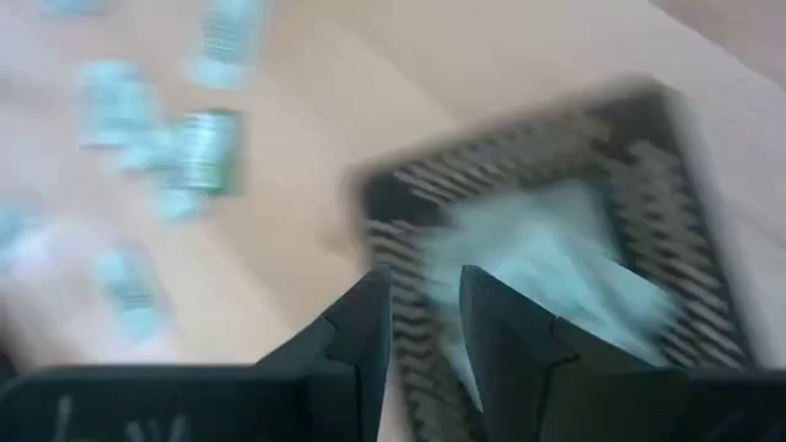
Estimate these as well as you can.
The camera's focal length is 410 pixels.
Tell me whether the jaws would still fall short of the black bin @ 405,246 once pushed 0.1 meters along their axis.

no

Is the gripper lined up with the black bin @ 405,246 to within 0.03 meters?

yes

